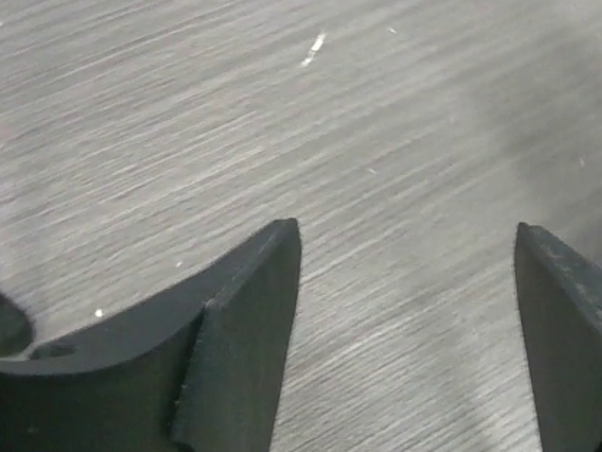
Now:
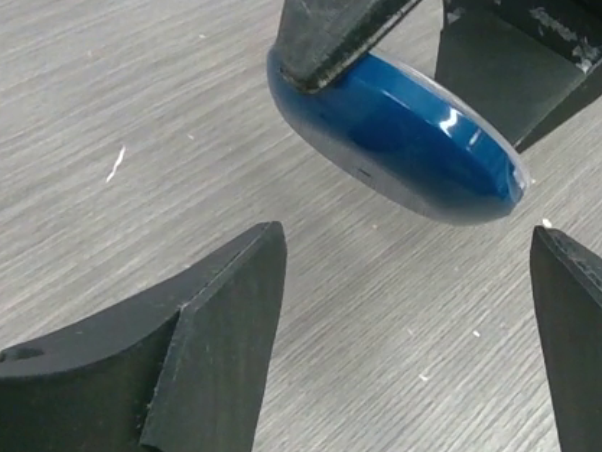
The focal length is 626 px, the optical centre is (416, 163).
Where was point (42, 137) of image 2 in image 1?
[247, 12]
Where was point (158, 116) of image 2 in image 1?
[361, 3]
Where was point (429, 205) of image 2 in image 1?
moved
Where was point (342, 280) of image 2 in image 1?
[537, 218]
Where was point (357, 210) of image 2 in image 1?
[564, 139]
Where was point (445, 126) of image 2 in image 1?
moved
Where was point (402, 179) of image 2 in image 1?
moved
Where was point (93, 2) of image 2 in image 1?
out of view
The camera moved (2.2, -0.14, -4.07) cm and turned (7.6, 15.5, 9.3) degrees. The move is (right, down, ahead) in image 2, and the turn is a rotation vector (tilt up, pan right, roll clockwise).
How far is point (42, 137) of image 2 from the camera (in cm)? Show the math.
In image 1: (247, 12)
Lens distortion: small
Without the rotation = (247, 12) rotated by (-7.6, -15.5, -9.3) degrees = (34, 131)
Disparity in x = 34 - 42 = -8 px, too small to triangulate
Depth by eye ≈ 34.8 cm
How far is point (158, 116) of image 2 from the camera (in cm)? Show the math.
In image 1: (361, 3)
Lens distortion: small
Without the rotation = (361, 3) rotated by (-7.6, -15.5, -9.3) degrees = (166, 107)
Disparity in y = 107 - 116 = -9 px, too small to triangulate
Depth by eye ≈ 36.7 cm
